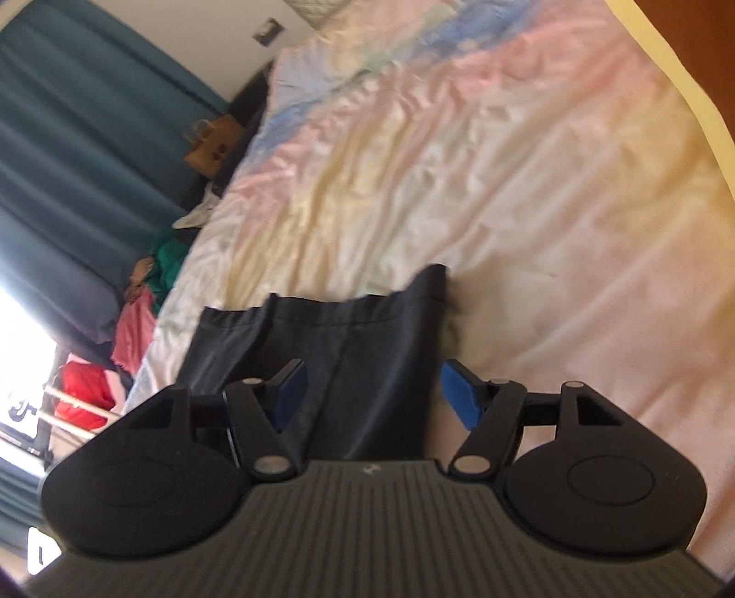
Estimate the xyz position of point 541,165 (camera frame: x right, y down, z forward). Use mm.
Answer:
(123, -88, 220)

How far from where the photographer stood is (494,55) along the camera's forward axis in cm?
32.4

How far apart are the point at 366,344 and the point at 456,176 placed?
16.1cm

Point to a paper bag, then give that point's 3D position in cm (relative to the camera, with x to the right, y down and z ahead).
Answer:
(212, 147), at (-77.8, -65.6, 141.3)

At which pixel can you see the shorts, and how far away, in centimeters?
(349, 341), 27.1 centimeters

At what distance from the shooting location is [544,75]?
0.254m

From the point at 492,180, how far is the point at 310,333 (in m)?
0.211

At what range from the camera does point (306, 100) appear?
2.442 feet

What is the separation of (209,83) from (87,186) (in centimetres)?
87.6

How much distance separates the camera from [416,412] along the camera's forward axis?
18.0 cm

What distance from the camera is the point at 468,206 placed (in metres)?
0.259

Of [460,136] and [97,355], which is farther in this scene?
[97,355]

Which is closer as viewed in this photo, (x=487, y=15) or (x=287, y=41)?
(x=487, y=15)

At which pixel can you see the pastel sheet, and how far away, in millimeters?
(528, 184), 222 millimeters

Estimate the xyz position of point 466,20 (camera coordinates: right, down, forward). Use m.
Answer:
(0.147, -0.426, 0.416)

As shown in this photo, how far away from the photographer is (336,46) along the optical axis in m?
0.622

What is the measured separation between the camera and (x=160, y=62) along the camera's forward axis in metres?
1.316

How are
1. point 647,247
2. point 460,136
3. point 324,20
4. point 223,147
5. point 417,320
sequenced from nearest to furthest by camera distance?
point 647,247 → point 417,320 → point 460,136 → point 324,20 → point 223,147

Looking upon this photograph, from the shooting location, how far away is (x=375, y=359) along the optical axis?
0.242 m

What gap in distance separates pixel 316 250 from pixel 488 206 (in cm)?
22.1
